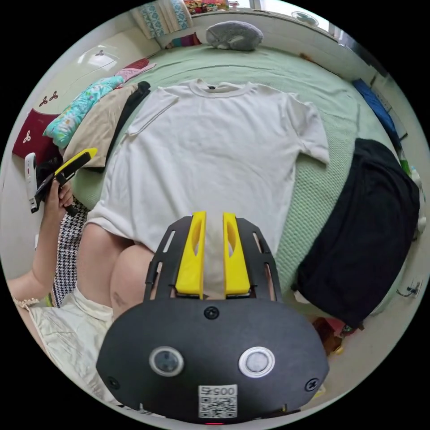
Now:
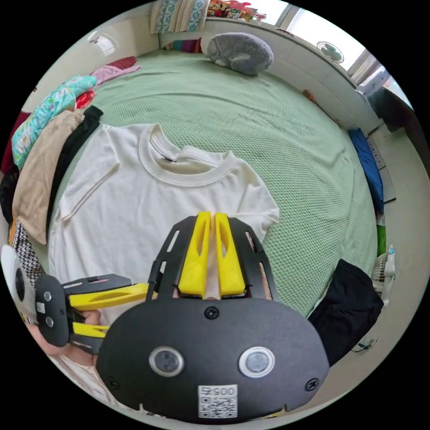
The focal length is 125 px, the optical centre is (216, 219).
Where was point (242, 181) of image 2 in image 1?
[261, 91]
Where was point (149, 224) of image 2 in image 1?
[208, 112]
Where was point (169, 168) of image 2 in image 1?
[213, 91]
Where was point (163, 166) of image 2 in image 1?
[210, 92]
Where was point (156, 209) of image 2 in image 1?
[210, 106]
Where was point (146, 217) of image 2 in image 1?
[205, 110]
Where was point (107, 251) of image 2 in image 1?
[175, 133]
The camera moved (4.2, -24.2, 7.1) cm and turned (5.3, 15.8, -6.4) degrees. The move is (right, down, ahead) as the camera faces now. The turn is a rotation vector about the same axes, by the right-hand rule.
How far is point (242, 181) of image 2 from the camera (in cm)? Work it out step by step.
Same point in image 1: (261, 91)
Lens distortion: too large to triangulate
Depth by eye ~ 21.0 cm
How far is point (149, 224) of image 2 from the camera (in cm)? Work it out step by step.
Same point in image 1: (208, 112)
Lens distortion: too large to triangulate
Depth by eye ~ 17.6 cm
